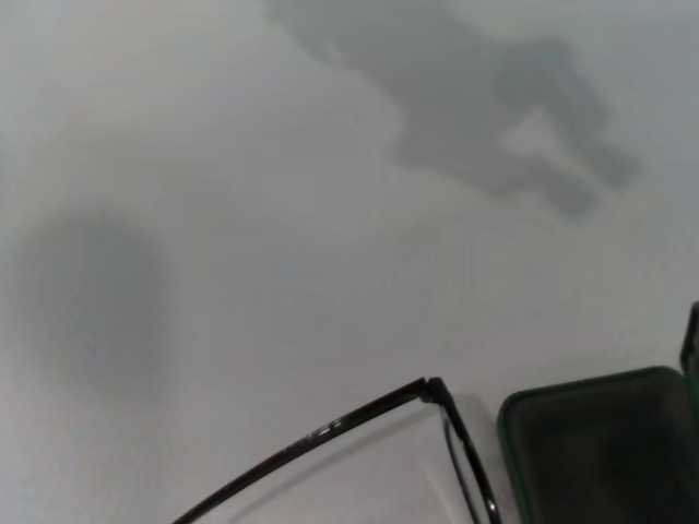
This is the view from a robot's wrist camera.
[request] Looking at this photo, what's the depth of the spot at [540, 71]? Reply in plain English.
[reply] It's roughly 11.2 inches from the lens.
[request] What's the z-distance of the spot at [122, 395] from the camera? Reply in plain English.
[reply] It's about 9.1 inches away.
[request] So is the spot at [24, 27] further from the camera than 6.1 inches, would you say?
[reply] yes
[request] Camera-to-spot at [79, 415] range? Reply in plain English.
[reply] Approximately 9.1 inches.
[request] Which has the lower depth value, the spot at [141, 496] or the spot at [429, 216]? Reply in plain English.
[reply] It's the spot at [141, 496].
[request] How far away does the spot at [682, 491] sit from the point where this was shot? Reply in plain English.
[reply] Maybe 8.1 inches.
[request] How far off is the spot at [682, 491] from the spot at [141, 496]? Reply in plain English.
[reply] Roughly 6.7 inches.
